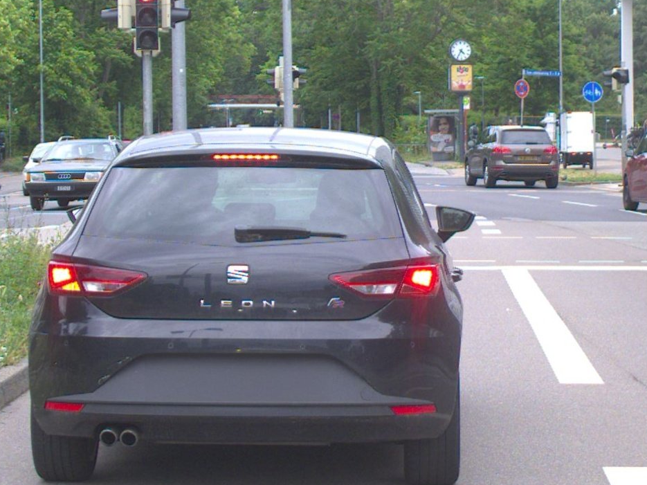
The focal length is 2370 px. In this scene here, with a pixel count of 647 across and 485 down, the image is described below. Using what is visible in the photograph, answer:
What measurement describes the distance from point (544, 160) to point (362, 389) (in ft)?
175

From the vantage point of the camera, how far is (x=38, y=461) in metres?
9.05

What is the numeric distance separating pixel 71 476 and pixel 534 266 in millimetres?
14814

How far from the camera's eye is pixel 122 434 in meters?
8.65

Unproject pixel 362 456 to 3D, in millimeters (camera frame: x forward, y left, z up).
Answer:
(8624, -143, -773)

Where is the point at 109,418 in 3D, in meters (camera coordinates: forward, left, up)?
(8.75, 0.79, -0.64)

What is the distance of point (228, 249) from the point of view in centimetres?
866

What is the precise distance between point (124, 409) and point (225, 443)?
0.39m

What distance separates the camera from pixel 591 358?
49.1 feet

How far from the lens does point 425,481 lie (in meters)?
9.25

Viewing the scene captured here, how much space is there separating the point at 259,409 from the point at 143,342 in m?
0.51

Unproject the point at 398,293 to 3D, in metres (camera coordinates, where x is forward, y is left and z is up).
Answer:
(8.66, -0.27, -0.19)

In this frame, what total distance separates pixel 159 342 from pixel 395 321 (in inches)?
34.5

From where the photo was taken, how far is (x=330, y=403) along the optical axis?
8.66 metres

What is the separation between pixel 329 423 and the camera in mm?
8591

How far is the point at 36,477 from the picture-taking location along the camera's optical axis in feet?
31.7

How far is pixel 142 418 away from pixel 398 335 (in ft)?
3.22

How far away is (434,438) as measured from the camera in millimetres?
8774
